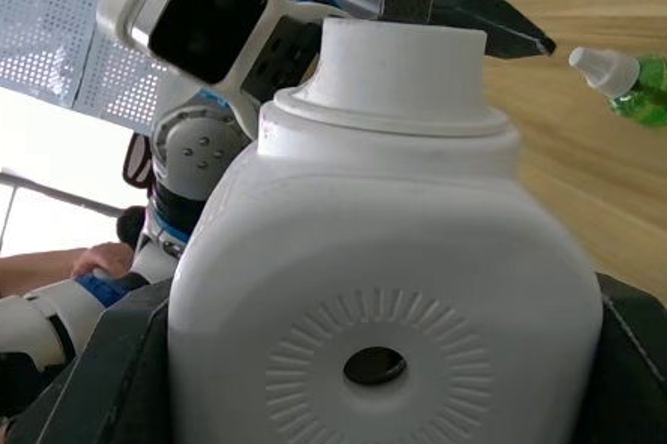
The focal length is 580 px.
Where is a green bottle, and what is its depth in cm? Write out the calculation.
Location: (649, 90)
Edge pixels: (613, 109), (639, 57)
Size in pixels = √((639 − 613)² + (109 − 57)²) = 58 px
Actual size ≈ 3.7 cm
Distance from the camera = focal length × actual size ÷ size in pixels = 580 × 3.7 ÷ 58 = 37.0 cm
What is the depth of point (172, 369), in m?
0.076
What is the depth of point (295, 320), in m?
0.072
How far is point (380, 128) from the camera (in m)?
0.072
